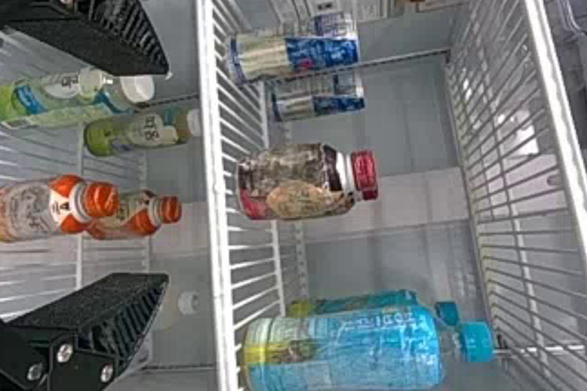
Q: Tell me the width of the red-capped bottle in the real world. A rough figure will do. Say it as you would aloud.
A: Seven centimetres
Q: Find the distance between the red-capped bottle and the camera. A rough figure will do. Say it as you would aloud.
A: Thirty-six centimetres
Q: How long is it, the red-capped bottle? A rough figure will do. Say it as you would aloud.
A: Thirteen centimetres
